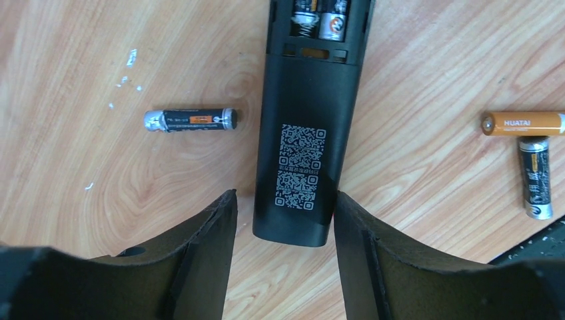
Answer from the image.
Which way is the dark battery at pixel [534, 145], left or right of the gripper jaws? right
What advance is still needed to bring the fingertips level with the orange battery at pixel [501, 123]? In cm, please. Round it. 1
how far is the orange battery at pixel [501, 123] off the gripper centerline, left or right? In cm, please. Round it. right by 9
